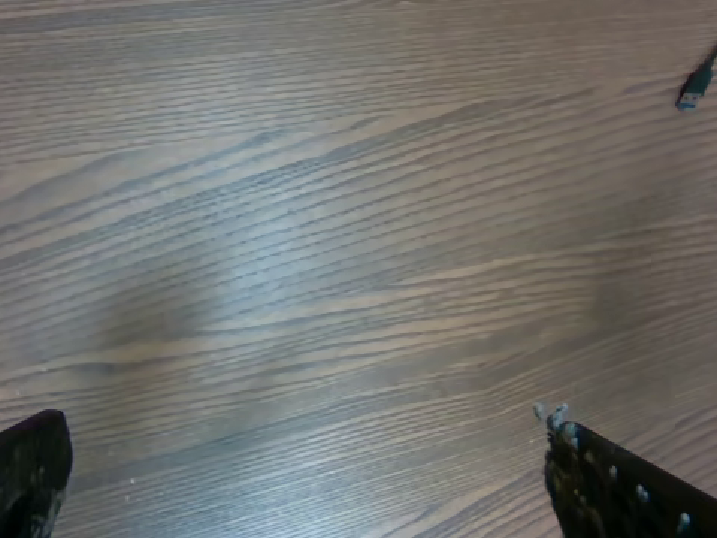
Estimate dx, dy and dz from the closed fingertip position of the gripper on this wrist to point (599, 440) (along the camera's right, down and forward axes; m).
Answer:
(0.050, -0.005, -0.008)

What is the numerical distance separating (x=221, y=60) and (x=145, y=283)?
0.156 m

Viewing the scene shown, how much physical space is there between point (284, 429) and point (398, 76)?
0.858 ft

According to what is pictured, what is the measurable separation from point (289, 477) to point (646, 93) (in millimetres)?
419

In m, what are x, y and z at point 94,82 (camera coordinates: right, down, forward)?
(-0.167, -0.118, 0.292)

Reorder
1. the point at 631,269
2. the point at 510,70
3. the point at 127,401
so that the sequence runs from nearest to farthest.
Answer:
the point at 127,401 < the point at 510,70 < the point at 631,269

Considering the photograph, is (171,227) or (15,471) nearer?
(15,471)

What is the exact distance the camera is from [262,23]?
327 millimetres

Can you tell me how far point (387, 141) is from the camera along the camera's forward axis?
0.352 meters

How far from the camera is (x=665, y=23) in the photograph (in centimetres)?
43.5

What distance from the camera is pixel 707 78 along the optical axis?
1.436 feet

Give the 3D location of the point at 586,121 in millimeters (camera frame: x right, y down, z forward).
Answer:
(182, -119, 406)

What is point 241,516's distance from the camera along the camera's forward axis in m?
0.311

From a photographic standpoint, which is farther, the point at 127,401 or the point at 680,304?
the point at 680,304

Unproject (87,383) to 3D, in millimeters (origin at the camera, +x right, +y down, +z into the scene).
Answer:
(-167, 70, 285)

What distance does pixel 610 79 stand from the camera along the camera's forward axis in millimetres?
414

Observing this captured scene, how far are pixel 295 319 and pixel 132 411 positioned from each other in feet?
0.388

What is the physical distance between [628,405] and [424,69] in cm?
31.2

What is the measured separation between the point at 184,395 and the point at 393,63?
0.273 metres

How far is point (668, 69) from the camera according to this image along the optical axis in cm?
43.4

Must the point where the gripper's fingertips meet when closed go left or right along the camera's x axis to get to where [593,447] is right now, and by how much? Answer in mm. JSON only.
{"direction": "right", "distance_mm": 49}

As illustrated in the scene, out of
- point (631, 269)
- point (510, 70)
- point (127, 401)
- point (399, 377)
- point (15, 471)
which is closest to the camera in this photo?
point (15, 471)

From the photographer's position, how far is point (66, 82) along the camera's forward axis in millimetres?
287

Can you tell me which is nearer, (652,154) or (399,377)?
(399,377)

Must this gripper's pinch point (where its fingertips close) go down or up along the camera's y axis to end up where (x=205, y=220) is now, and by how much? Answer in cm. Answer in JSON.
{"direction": "up", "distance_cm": 6.6}

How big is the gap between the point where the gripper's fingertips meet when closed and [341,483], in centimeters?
26.4

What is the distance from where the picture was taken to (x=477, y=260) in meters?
0.371
